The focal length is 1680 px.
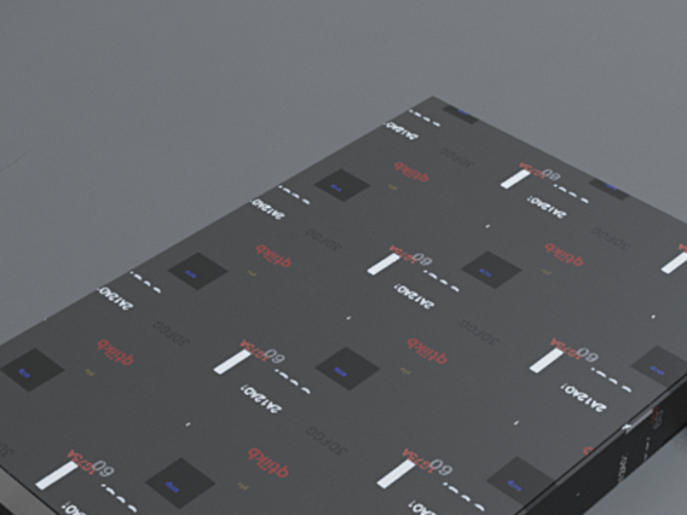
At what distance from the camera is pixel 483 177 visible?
47.8 cm

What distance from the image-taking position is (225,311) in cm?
43.0

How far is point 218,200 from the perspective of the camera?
50.1 centimetres

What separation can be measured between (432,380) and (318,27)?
20.6 cm

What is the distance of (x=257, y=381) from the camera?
1.344 feet

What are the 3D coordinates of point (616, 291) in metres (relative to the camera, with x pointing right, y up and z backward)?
(0.071, -0.009, -0.438)

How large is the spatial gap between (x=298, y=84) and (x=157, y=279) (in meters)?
0.133

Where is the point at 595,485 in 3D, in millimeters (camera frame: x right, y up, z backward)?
(59, -54, -400)

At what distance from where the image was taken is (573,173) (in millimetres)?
480

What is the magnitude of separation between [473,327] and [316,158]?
11.2cm

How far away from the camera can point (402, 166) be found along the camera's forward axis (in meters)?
0.482

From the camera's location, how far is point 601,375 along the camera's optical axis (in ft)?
1.353

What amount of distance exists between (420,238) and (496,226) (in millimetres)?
22

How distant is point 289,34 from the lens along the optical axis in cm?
57.8

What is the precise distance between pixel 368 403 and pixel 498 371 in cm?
3.4

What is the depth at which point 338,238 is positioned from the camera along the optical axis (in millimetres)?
455

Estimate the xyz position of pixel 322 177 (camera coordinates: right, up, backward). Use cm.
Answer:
(-0.6, 2.3, -47.8)
